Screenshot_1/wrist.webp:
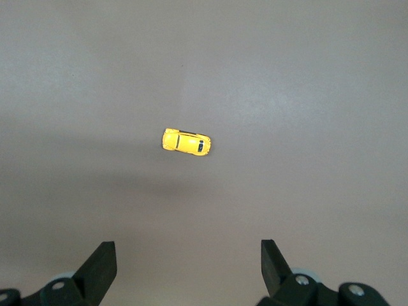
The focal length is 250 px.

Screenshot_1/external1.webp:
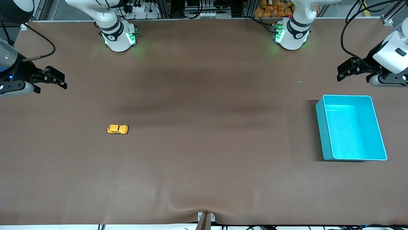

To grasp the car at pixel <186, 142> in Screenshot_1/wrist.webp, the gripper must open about 44mm.
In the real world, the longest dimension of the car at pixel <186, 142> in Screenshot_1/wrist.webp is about 104mm.
